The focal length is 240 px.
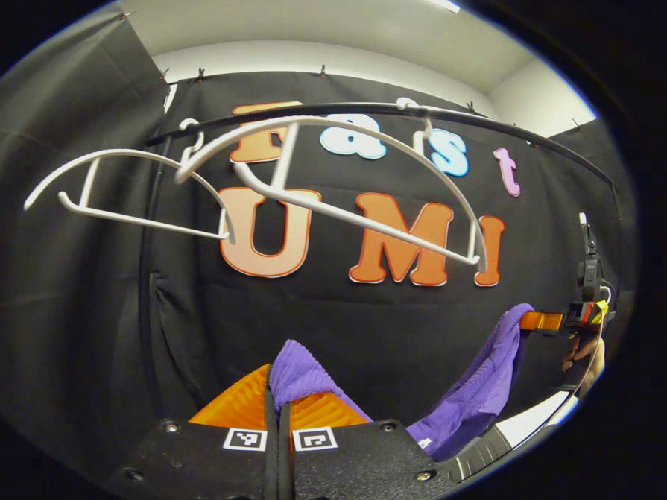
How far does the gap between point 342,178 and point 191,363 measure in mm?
896

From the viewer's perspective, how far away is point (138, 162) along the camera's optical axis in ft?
1.690

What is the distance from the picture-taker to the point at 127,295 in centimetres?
45.5

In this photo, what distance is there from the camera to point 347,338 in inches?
27.72

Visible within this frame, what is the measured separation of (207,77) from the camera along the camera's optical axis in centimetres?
72.0

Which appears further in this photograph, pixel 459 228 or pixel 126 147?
pixel 459 228

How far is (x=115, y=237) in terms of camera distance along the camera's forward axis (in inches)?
16.80

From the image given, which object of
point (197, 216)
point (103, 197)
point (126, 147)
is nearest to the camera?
point (103, 197)

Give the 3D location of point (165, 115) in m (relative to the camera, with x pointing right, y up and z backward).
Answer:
(-0.669, 0.679, -0.674)

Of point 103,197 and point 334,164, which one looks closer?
point 103,197

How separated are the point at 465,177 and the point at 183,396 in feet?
4.410

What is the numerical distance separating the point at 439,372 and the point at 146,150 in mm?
1374

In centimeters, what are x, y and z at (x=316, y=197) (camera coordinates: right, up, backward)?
(-4.9, 18.6, -72.4)

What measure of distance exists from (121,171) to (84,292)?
0.401 metres

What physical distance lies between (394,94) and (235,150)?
2.421 ft

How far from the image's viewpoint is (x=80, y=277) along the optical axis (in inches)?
11.48

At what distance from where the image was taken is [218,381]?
68.7cm

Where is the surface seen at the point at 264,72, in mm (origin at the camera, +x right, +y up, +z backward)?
(-244, 913, -757)

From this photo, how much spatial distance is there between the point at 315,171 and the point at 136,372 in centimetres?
90.5

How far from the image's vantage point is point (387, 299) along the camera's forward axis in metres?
0.716

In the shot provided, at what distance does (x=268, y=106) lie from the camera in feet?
2.414

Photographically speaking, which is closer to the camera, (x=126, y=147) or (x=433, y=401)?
(x=126, y=147)

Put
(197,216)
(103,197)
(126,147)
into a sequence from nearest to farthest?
1. (103,197)
2. (126,147)
3. (197,216)
